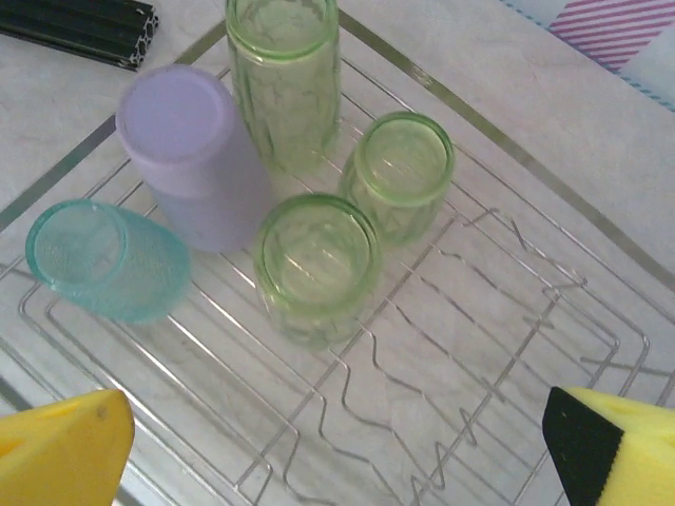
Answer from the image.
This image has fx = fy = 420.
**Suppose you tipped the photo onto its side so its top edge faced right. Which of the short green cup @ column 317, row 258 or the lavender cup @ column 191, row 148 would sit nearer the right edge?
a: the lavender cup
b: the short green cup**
a

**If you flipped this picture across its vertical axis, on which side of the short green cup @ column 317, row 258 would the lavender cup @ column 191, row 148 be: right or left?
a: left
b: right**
b

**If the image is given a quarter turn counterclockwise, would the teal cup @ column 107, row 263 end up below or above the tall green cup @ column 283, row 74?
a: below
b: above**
a

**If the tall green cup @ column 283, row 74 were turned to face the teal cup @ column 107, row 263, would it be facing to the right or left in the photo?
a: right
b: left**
b

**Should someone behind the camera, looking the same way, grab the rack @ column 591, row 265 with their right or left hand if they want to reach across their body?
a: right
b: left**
b

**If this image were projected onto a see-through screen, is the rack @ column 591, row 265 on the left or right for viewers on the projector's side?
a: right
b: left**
a

